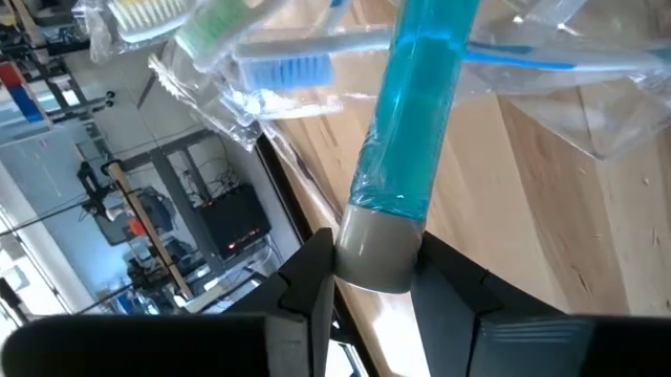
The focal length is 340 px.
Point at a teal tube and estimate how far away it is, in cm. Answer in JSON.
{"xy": [392, 184], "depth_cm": 8.7}
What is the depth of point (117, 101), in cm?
319.0
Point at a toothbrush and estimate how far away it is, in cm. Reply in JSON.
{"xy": [148, 17], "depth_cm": 11.9}
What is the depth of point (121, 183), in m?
2.395
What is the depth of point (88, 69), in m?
3.111
